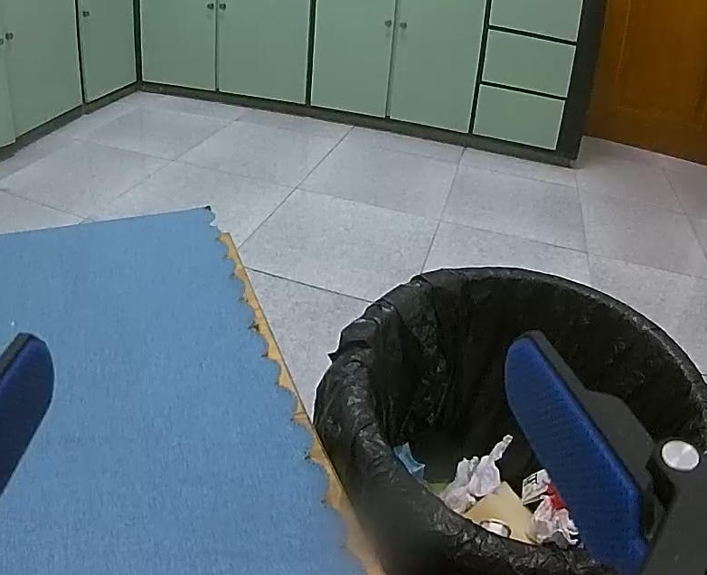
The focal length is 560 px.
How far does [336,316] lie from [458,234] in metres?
0.564

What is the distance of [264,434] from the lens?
39.1cm

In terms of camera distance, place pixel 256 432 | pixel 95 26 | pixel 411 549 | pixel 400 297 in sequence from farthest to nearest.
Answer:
pixel 95 26 > pixel 400 297 > pixel 256 432 > pixel 411 549

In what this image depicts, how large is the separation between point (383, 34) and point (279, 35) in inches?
18.50

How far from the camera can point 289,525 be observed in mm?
337

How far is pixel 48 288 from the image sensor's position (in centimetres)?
48.4

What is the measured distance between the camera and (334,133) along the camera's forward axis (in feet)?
7.419

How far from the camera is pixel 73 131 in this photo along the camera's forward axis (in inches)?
81.82

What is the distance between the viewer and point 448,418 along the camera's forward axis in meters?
0.615

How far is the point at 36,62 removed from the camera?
1824 millimetres

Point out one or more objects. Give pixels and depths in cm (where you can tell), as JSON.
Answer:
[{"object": "blue cloth", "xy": [61, 410]}, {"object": "trash", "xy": [488, 479], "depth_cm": 58.1}, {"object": "bin", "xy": [368, 410], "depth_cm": 39.9}]

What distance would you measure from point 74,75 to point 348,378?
2.245 meters

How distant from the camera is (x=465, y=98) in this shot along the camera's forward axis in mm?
2159

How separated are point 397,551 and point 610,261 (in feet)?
4.955

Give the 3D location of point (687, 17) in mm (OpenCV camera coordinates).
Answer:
(1692, -1199, 2124)

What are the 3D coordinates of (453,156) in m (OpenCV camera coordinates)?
(0.410, -0.514, 2.177)

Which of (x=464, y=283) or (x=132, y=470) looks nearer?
(x=132, y=470)

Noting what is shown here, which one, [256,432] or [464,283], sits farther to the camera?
[464,283]
